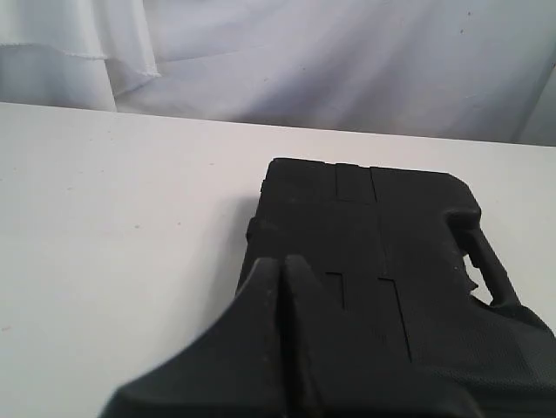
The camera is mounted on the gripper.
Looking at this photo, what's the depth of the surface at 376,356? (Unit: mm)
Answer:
The z-distance from the camera to the surface at 376,356 is 71 mm.
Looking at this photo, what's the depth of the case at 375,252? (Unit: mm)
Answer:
The z-distance from the camera to the case at 375,252 is 329 mm.
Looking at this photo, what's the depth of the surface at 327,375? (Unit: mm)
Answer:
The z-distance from the camera to the surface at 327,375 is 63 mm.
